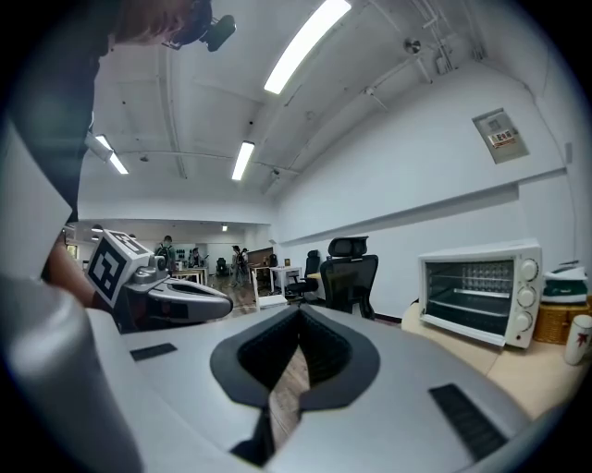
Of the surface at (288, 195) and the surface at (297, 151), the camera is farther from the surface at (288, 195).
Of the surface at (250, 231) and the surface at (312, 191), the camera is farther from the surface at (250, 231).
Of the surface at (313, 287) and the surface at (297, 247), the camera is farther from the surface at (297, 247).
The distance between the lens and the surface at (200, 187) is 3.4 metres.
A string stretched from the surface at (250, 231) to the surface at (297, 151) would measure 3.5 metres.
